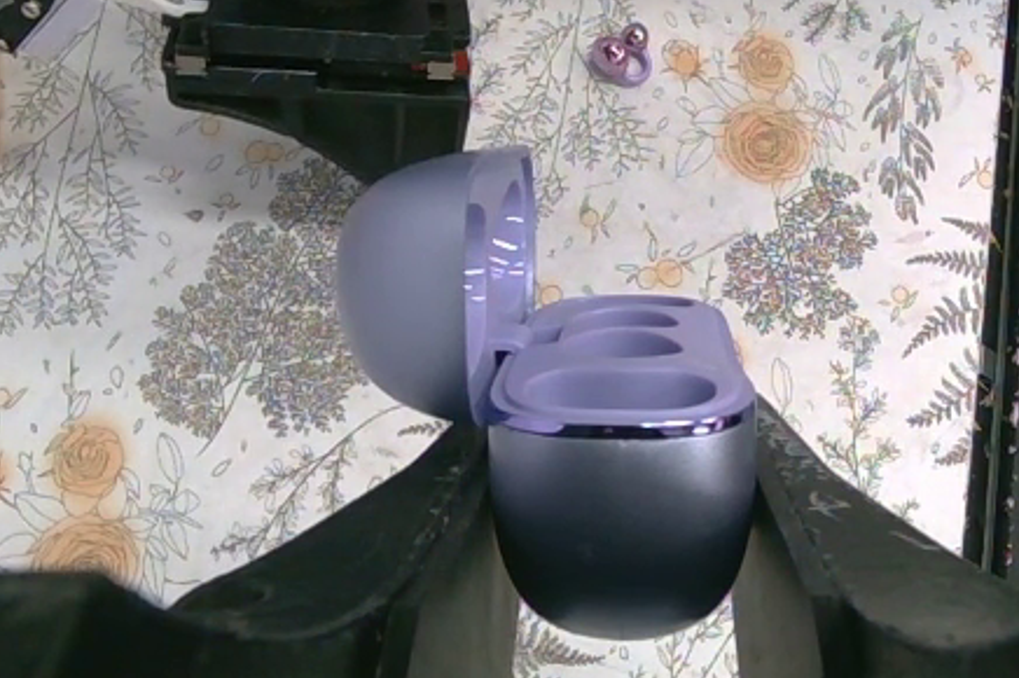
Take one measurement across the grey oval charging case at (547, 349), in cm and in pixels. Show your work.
Real size ≈ 5.9 cm
Opposite edges: (419, 165), (721, 598)
Apparent size = √((721 − 419)² + (598 − 165)²) = 528 px
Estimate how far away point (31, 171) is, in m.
0.420
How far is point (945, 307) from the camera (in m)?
0.443
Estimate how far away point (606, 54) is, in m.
0.453
